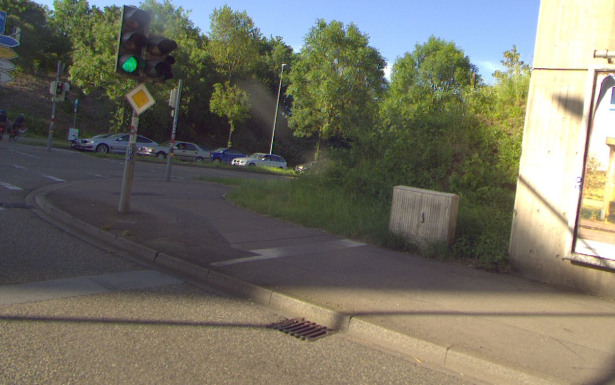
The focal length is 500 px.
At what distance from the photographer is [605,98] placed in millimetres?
6526

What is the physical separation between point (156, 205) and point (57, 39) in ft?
200

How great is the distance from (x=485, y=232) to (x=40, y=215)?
7.50 metres

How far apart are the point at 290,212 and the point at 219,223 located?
7.43ft

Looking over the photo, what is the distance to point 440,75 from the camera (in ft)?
98.8

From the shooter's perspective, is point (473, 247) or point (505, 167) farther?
point (505, 167)

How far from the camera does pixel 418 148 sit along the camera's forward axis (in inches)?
494

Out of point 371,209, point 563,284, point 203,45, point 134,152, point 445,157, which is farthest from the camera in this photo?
point 203,45

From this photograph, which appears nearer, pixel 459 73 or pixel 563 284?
pixel 563 284

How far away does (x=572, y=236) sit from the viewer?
6.74m

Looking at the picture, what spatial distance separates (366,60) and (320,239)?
16.4m

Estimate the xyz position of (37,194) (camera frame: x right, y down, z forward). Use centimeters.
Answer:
(-567, 2, 1163)

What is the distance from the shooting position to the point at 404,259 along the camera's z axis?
7.80m

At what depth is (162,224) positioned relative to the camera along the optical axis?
8.75 metres

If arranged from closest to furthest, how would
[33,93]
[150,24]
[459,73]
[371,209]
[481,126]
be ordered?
[371,209], [481,126], [459,73], [33,93], [150,24]

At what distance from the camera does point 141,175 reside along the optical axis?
20261 mm

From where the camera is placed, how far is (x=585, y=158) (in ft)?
21.7

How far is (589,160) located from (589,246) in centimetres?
116

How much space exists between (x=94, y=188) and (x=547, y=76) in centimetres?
1105

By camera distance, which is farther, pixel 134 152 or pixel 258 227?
pixel 134 152

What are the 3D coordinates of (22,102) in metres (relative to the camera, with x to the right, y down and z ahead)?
(-24.80, -7.68, 47.92)

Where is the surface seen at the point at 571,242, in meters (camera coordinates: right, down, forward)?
(3.74, 0.70, 6.72)

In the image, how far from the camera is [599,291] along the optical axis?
6624 millimetres
